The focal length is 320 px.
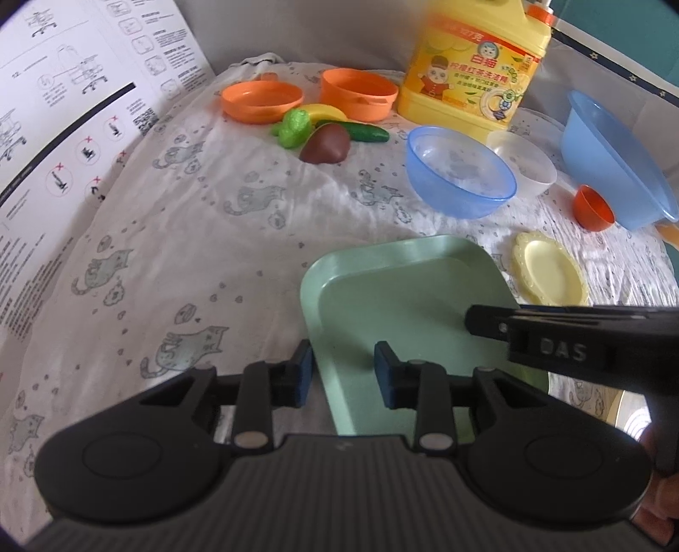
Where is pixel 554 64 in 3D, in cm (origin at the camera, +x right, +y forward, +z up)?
(37.1, 36.5, 36.4)

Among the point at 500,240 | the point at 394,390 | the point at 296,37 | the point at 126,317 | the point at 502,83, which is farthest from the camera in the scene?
the point at 296,37

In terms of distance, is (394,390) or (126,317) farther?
(126,317)

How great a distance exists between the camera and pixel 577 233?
0.301 metres

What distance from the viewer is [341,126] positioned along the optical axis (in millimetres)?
274

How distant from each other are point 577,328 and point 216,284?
0.189 meters

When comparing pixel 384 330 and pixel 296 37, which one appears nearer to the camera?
pixel 384 330

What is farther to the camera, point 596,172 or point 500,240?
point 596,172

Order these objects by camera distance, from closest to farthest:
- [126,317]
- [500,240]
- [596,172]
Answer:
[126,317], [500,240], [596,172]

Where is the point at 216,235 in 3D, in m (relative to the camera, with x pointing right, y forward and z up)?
(-0.088, 0.209, 0.026)

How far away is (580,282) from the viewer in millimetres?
243

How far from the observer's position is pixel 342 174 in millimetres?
266

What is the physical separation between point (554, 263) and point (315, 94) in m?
0.327

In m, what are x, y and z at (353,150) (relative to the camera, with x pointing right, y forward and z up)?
(0.010, 0.290, 0.118)

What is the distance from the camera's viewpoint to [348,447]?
0.059 m

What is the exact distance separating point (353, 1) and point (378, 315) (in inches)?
18.47

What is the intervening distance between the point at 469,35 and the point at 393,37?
0.602 ft

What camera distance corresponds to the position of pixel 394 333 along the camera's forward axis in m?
0.175

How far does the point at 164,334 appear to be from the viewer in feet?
0.533

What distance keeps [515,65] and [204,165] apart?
35.2 centimetres

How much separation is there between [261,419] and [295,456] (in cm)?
1.6

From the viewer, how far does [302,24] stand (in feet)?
1.270

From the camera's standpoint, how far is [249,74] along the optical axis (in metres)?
0.353
